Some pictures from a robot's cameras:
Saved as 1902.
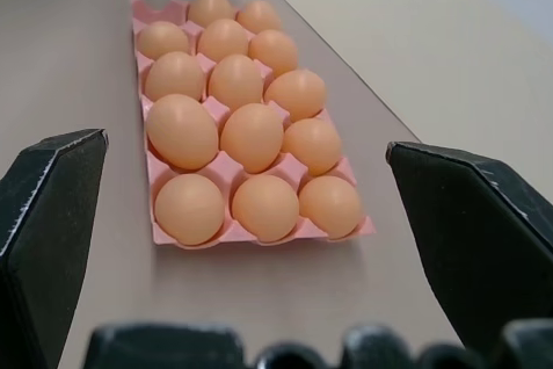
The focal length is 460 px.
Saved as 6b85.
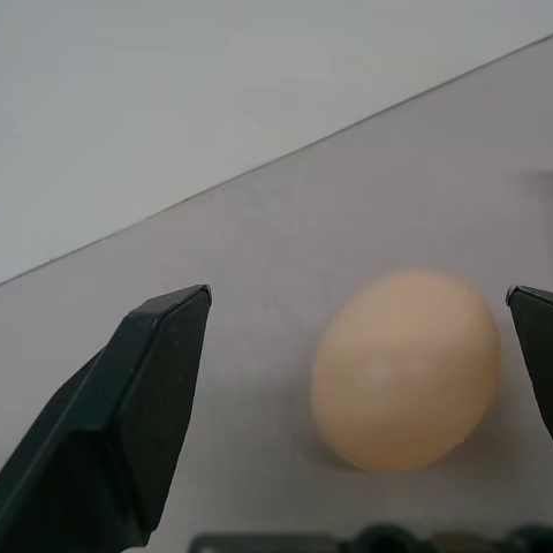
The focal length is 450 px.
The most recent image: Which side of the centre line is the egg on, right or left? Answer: right
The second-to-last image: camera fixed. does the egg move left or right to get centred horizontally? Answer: right
